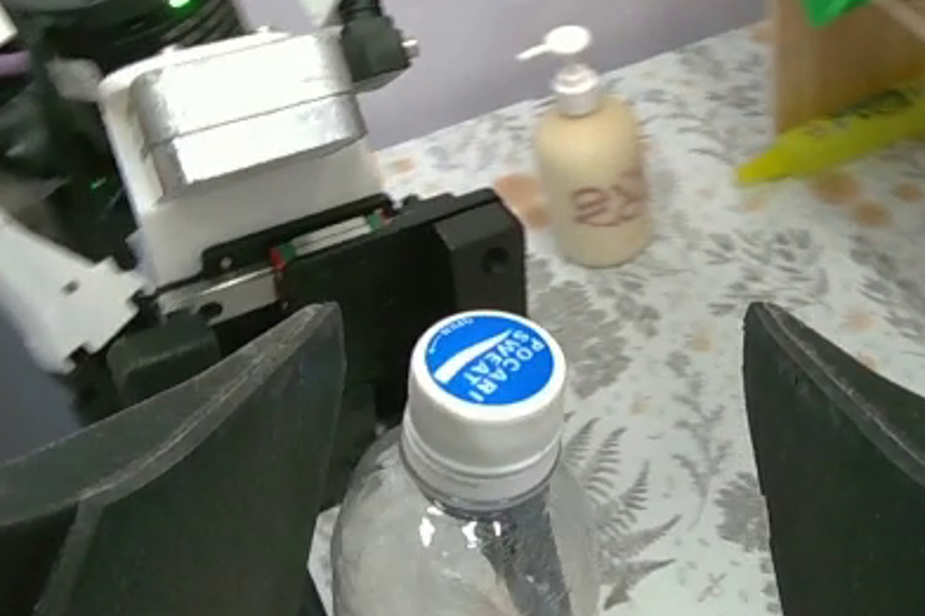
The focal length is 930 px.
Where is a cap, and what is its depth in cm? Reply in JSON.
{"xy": [484, 414], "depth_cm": 16.1}
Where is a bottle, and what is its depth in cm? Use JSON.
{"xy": [588, 149], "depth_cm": 64.1}
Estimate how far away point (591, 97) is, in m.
0.634
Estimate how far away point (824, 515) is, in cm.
10.4
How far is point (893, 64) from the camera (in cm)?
76.2
